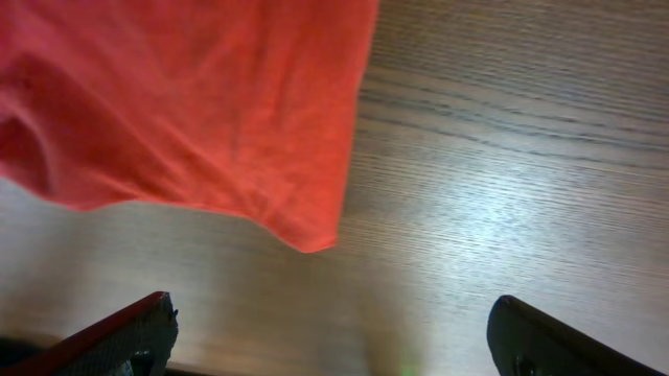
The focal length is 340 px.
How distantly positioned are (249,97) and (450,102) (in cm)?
10.4

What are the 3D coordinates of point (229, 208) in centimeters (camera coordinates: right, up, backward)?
(-6.7, -1.4, -22.4)

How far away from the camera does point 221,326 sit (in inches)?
12.19

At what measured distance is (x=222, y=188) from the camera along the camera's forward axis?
21.4 cm

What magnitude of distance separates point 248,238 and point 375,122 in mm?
125

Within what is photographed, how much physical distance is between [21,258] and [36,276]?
0.072ft

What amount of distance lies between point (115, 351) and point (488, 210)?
0.652ft

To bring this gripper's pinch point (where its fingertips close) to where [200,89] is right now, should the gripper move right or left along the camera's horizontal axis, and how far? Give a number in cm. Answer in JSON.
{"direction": "left", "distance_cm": 7.0}

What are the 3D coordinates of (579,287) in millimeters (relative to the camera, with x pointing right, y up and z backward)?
(174, -71, -236)

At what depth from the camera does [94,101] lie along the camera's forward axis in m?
0.19

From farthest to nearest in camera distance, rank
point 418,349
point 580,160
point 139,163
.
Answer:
point 418,349 → point 139,163 → point 580,160

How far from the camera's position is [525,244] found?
0.722ft

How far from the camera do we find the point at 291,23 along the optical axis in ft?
0.52

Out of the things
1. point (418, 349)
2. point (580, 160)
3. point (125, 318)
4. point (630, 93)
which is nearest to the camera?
point (125, 318)

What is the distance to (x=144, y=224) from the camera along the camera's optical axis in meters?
0.25

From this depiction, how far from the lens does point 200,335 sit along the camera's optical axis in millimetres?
322

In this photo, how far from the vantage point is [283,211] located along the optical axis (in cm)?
21.9

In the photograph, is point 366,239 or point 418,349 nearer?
point 366,239

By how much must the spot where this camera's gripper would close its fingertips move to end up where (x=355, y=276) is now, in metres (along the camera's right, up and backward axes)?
(0.018, -0.032, -0.158)

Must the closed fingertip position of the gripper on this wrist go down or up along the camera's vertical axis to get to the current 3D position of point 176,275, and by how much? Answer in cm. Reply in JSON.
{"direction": "down", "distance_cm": 3.8}

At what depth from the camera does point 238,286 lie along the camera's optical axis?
275mm

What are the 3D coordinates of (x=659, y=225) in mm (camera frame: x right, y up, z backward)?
(195, -23, -201)

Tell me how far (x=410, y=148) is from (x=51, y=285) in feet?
1.10

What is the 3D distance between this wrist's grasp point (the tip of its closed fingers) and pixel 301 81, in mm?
118

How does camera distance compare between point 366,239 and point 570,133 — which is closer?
point 570,133

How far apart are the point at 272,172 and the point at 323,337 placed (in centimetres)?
17.7

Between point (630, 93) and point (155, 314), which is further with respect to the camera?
point (630, 93)
